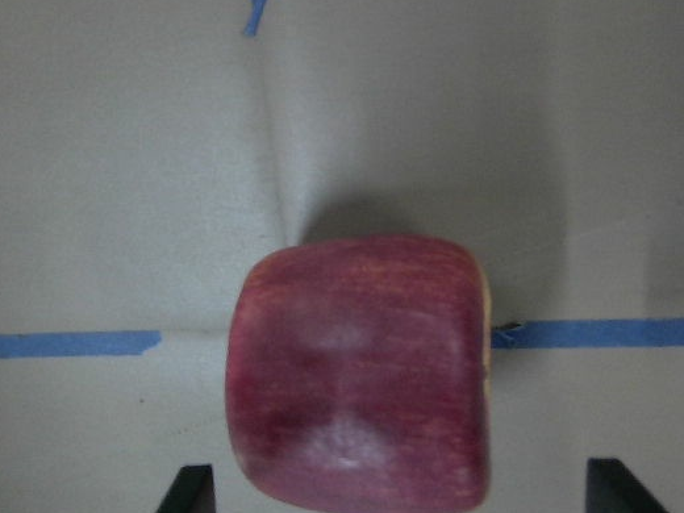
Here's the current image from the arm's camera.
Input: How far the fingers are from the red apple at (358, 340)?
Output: ~4.4 centimetres
